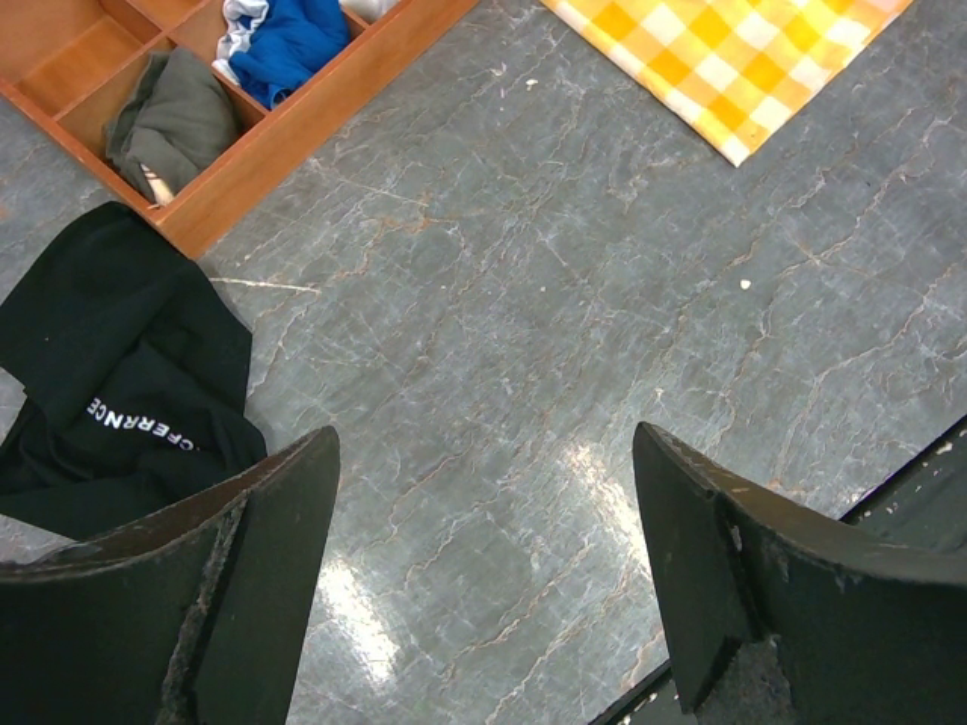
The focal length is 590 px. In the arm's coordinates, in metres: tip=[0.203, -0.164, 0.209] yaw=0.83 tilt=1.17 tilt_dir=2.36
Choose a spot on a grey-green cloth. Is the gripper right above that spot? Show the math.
Grey-green cloth: pixel (176, 124)
Going straight down, the gripper lands at: (461, 496)
Error right in the image ≈ -0.165 m
Error up in the image ≈ 0.203 m
Image right, in the arm's axes = (cos(yaw), sin(yaw)) = (cos(0.83), sin(0.83)) = (0.675, 0.738)
Image up, in the arm's axes = (-sin(yaw), cos(yaw)) = (-0.738, 0.675)
Move = error right × image right + error up × image up = -0.165 × (0.675, 0.738) + 0.203 × (-0.738, 0.675) = (-0.261, 0.015) m
Target = tip + move = (0.203, -0.164) + (-0.261, 0.015) = (-0.058, -0.149) m
Distance to move = √((-0.261)² + 0.015²) = 0.261 m
Lined up (within 0.02 m)? 0.261 ≥ 0.02, so no
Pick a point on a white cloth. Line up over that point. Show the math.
White cloth: pixel (236, 41)
Going straight down, the gripper lands at: (461, 496)
Error right in the image ≈ -0.142 m
Error up in the image ≈ 0.269 m
Image right, in the arm's axes = (cos(yaw), sin(yaw)) = (cos(0.83), sin(0.83)) = (0.675, 0.738)
Image up, in the arm's axes = (-sin(yaw), cos(yaw)) = (-0.738, 0.675)
Move = error right × image right + error up × image up = -0.142 × (0.675, 0.738) + 0.269 × (-0.738, 0.675) = (-0.294, 0.077) m
Target = tip + move = (0.203, -0.164) + (-0.294, 0.077) = (-0.091, -0.087) m
Distance to move = √((-0.294)² + 0.077²) = 0.304 m
Lined up already (within 0.02 m)? 0.304 ≥ 0.02, so no
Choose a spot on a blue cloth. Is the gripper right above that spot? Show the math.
Blue cloth: pixel (304, 33)
Going straight down, the gripper lands at: (461, 496)
Error right in the image ≈ -0.098 m
Error up in the image ≈ 0.266 m
Image right, in the arm's axes = (cos(yaw), sin(yaw)) = (cos(0.83), sin(0.83)) = (0.675, 0.738)
Image up, in the arm's axes = (-sin(yaw), cos(yaw)) = (-0.738, 0.675)
Move = error right × image right + error up × image up = -0.098 × (0.675, 0.738) + 0.266 × (-0.738, 0.675) = (-0.262, 0.107) m
Target = tip + move = (0.203, -0.164) + (-0.262, 0.107) = (-0.059, -0.057) m
Distance to move = √((-0.262)² + 0.107²) = 0.283 m
Lined up (within 0.02 m)? 0.283 ≥ 0.02, so no
